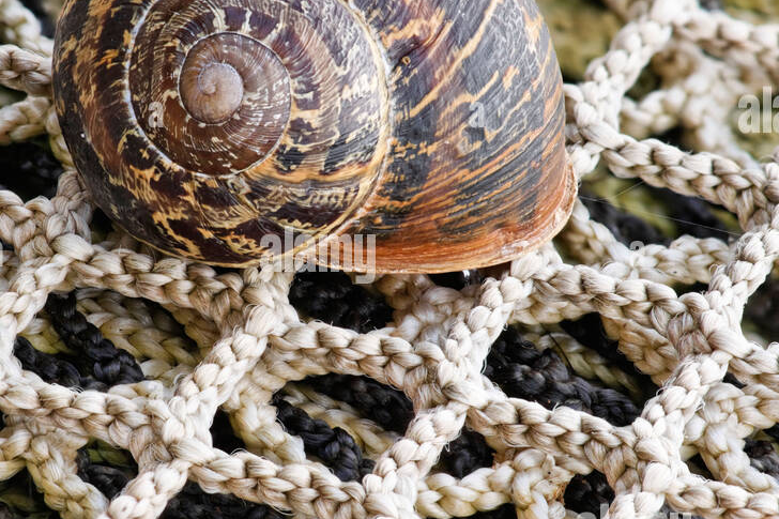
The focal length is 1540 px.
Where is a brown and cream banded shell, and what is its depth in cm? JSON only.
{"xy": [314, 73], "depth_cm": 9.0}
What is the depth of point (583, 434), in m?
0.099
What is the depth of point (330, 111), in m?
0.091
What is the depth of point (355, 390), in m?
0.104
